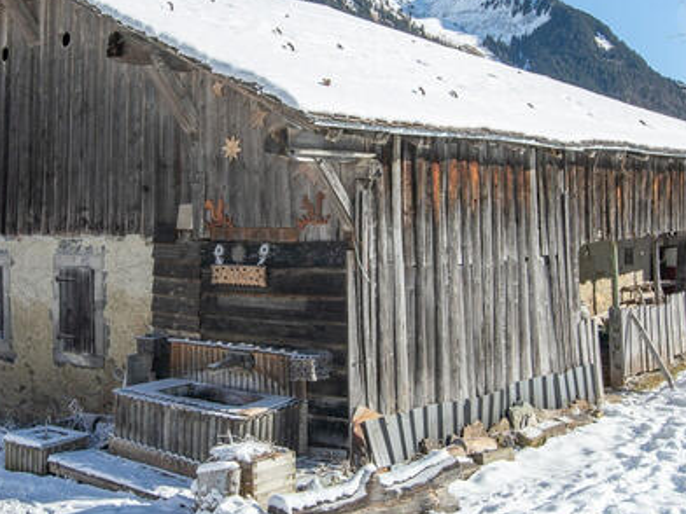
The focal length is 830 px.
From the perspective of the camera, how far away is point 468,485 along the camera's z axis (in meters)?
8.29

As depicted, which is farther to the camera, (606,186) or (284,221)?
(606,186)

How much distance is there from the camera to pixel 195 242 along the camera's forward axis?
9.40 metres

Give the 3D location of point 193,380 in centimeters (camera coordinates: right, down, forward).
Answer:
(-167, 136, 916)

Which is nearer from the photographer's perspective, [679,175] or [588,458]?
[588,458]

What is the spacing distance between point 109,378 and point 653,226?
9333 millimetres

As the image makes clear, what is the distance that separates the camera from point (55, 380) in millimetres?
10924

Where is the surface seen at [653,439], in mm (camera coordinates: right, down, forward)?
(3562, 2097, 10063)

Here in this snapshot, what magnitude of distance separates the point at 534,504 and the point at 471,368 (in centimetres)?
235

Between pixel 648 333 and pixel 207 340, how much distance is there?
7939mm

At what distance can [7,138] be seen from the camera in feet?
38.1

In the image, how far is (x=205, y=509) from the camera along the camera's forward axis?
679cm

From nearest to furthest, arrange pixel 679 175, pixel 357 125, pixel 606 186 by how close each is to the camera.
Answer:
pixel 357 125, pixel 606 186, pixel 679 175

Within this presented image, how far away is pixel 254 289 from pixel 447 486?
9.19 ft

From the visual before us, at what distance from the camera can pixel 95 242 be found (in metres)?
10.5

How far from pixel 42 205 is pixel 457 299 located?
576 cm

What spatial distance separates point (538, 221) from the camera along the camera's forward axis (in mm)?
10994

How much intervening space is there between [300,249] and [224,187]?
125 cm

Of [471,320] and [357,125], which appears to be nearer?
[357,125]

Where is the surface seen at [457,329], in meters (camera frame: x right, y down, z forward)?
(1.28, 0.81, 9.60)

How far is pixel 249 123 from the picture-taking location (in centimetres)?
876

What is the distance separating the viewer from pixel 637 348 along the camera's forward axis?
13785 millimetres

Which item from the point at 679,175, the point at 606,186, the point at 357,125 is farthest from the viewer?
the point at 679,175
